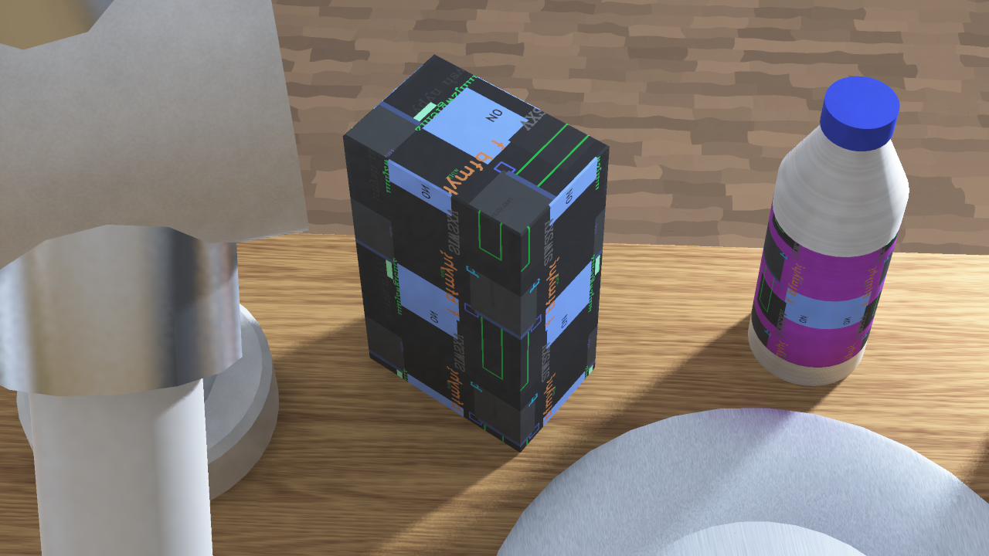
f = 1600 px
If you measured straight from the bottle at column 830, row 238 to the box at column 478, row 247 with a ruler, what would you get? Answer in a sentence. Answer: The bottle at column 830, row 238 and the box at column 478, row 247 are 151 mm apart.
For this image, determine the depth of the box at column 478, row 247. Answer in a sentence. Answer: In camera coordinates, the box at column 478, row 247 has a depth of 634 mm.
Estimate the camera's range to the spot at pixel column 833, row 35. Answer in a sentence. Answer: The spot at pixel column 833, row 35 has a depth from the camera of 2113 mm.
